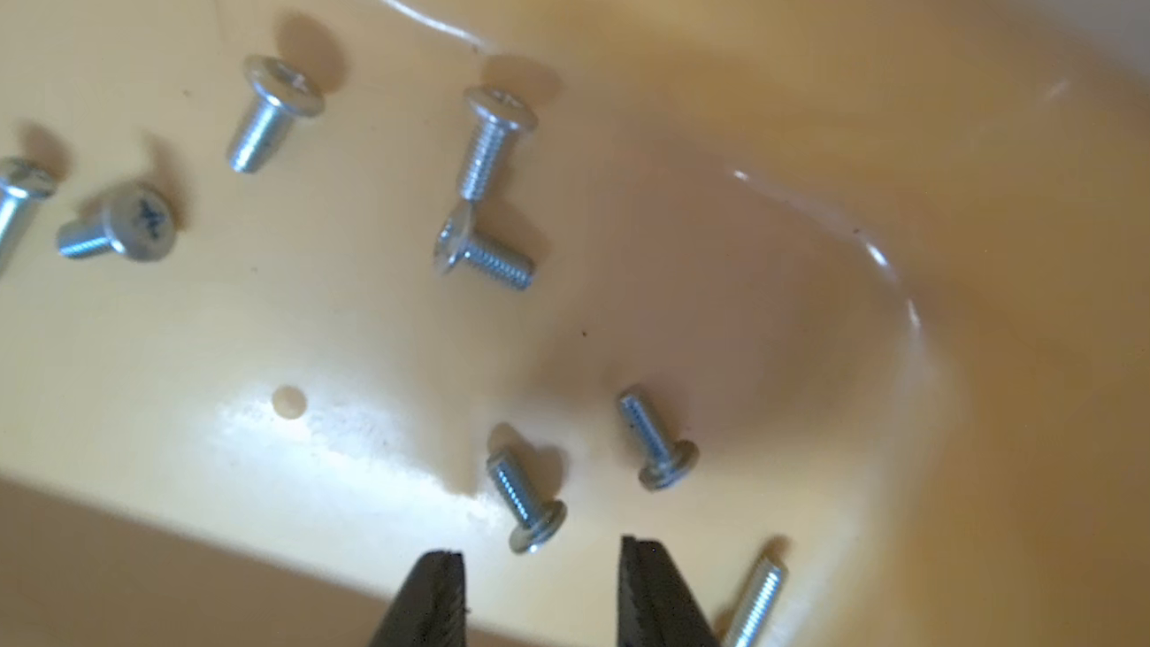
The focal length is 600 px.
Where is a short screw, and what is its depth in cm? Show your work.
Pixel: (670, 457)
Edge pixels: (621, 413), (680, 478)
Apparent size = √((680 - 621)² + (478 - 413)²) = 88 px
True size ≈ 1.5 cm
Distance from the camera = focal length × true size / apparent size = 600 × 1.5 / 88 = 10.2 cm
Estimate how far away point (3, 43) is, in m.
0.085
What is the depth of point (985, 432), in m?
0.100
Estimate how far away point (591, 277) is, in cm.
10.0
